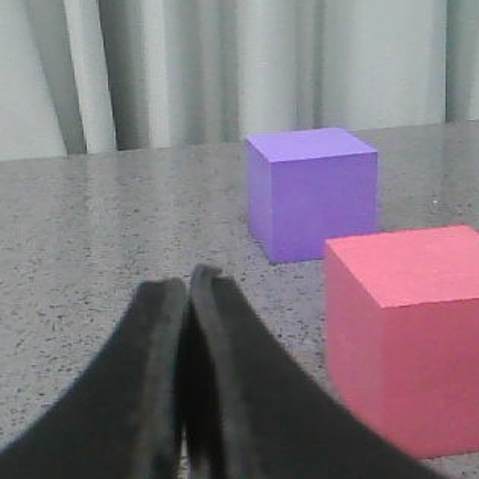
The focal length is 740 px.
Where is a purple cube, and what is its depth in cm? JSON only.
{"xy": [312, 180], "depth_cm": 40.1}
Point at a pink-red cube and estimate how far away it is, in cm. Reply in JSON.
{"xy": [441, 324], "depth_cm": 24.1}
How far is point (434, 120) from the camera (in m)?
0.694
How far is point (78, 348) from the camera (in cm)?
33.6
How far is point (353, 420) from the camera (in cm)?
7.6
